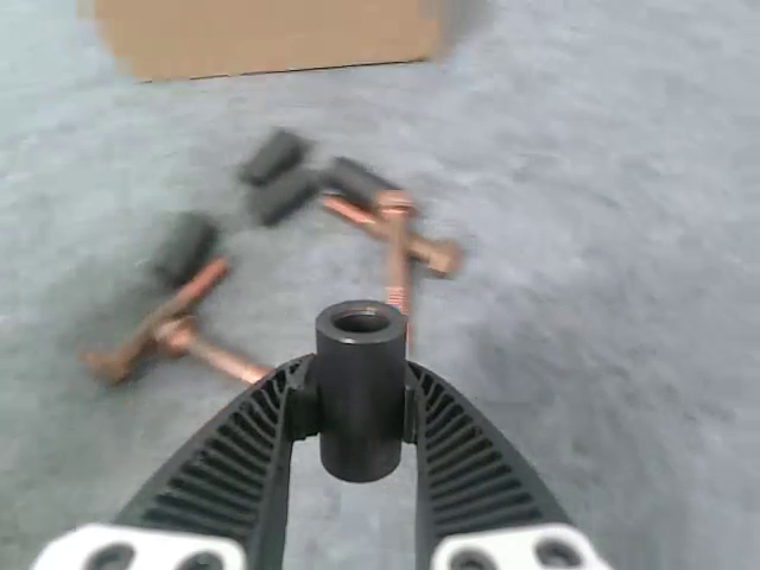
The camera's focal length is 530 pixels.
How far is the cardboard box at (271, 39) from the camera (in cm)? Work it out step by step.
Real size ≈ 18.0 cm
Endpoints: (105, 39), (438, 39)
Size in the image = 438 - 105 = 333 px
Depth = focal length × real size / size in the image = 530 × 18.0 / 333 = 28.6 cm
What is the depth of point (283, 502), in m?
0.10
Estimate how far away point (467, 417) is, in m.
0.11
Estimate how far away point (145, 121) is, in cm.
31.1
